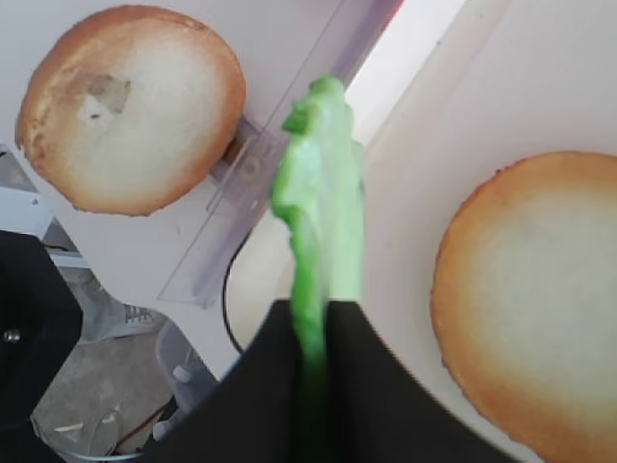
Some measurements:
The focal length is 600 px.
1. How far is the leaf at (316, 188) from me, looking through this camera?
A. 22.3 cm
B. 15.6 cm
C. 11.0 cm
C
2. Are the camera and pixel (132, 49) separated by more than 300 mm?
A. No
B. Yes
A
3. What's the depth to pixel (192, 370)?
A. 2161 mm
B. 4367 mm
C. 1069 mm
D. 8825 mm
C
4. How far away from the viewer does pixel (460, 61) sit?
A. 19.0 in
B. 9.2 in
B
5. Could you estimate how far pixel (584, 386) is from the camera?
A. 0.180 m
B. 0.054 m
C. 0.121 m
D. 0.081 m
A
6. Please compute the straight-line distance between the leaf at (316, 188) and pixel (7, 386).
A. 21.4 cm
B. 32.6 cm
B
